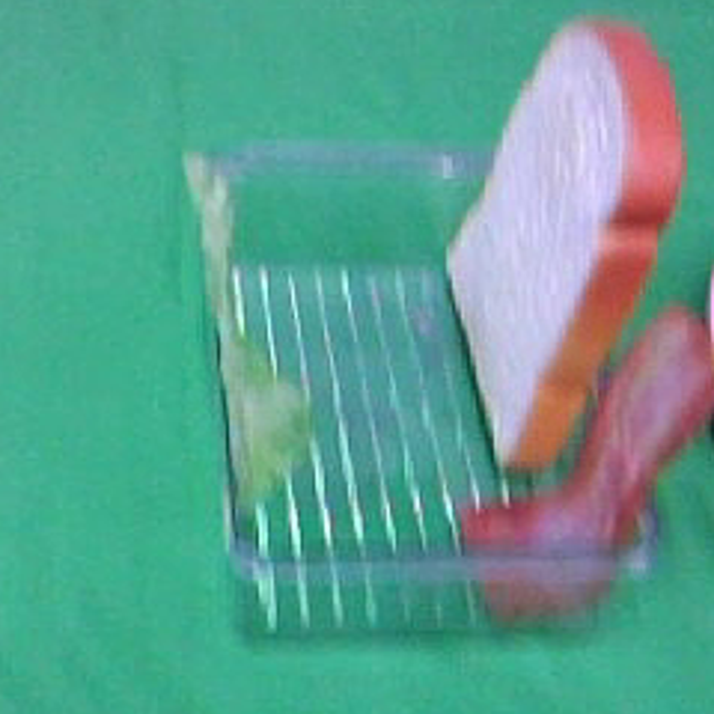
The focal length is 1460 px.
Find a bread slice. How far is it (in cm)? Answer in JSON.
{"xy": [551, 254], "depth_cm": 49.4}
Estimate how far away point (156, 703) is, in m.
0.450
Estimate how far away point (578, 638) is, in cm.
48.2
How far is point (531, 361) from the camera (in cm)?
50.5
